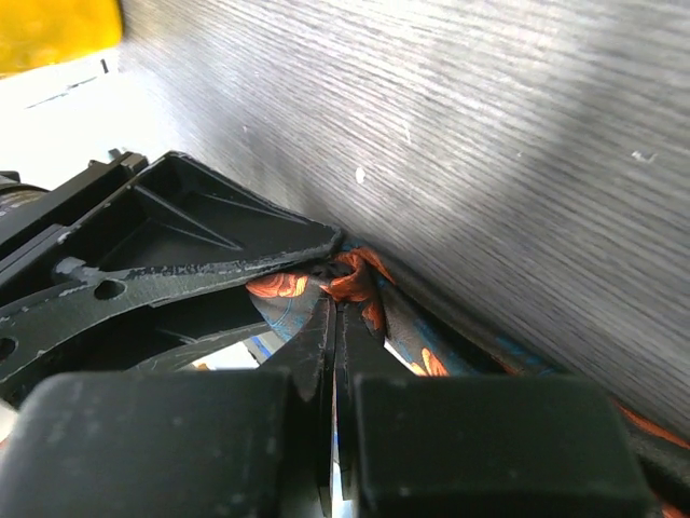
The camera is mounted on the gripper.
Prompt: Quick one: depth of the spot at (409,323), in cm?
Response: 14.7 centimeters

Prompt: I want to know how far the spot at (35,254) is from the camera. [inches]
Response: 5.3 inches

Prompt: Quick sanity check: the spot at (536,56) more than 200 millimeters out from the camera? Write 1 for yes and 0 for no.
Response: 0

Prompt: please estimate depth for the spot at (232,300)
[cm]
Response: 18.0 centimeters

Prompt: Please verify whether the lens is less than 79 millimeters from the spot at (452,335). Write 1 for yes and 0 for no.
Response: 0

